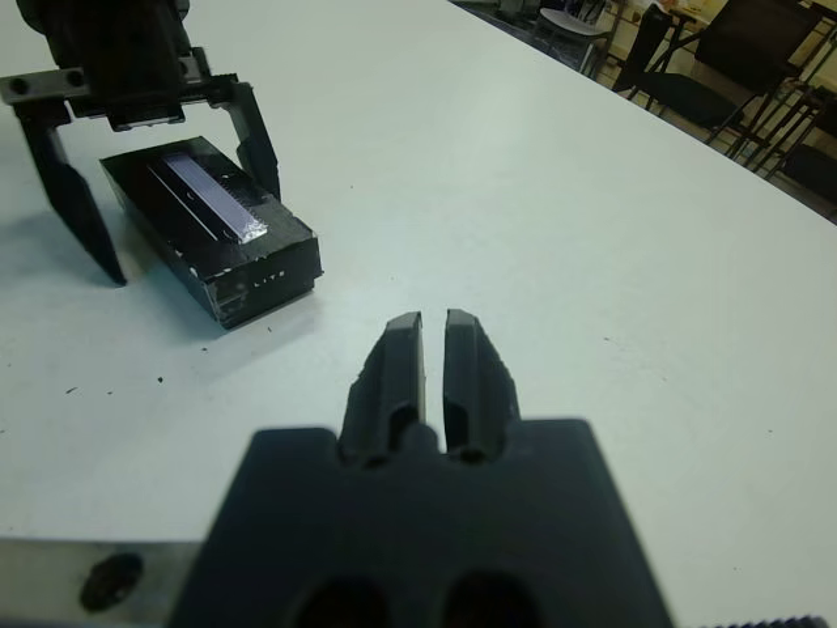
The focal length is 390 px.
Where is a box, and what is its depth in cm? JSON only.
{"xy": [242, 254], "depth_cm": 17.1}
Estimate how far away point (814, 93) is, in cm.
169.8
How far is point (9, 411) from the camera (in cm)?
14.4
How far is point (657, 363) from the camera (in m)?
0.232
